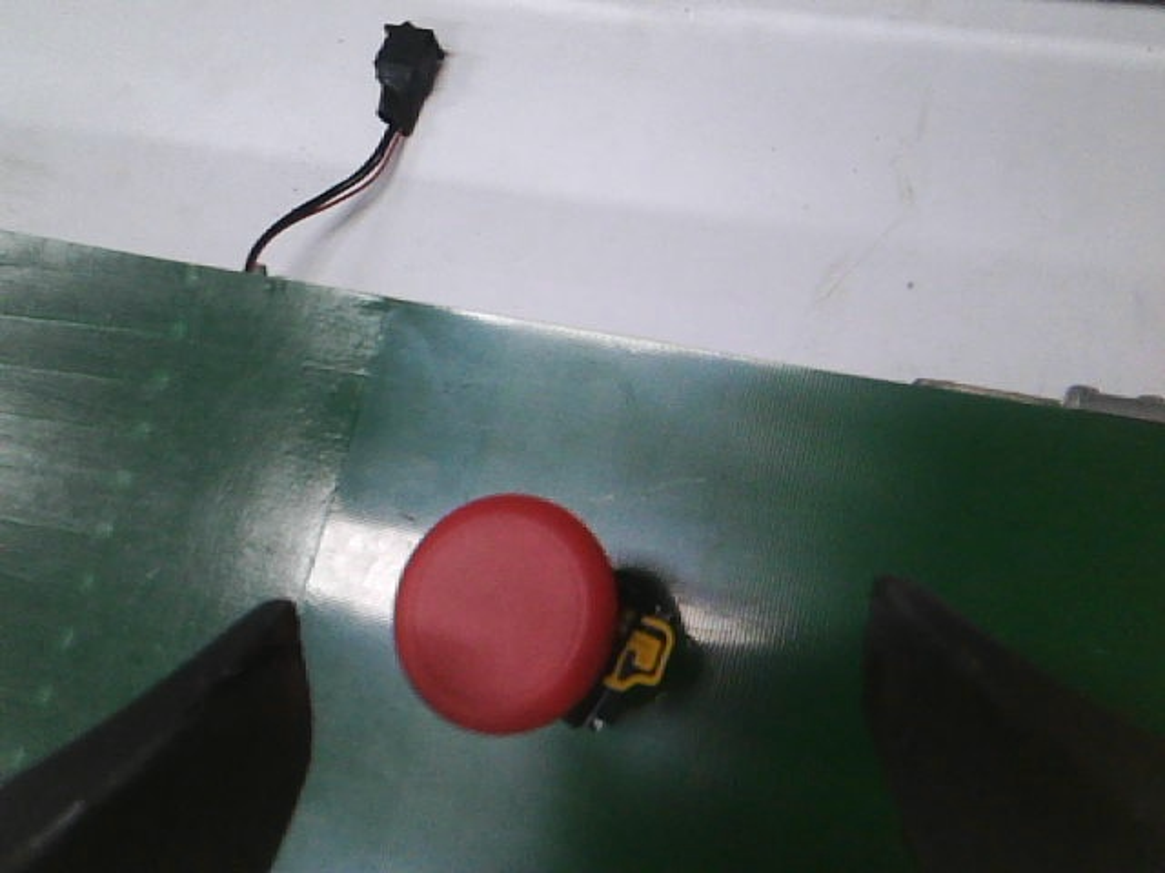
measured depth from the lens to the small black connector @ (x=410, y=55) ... 0.341 metres
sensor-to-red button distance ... 0.138 metres
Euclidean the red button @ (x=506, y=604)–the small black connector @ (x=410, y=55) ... 0.267 metres
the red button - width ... 0.035 metres
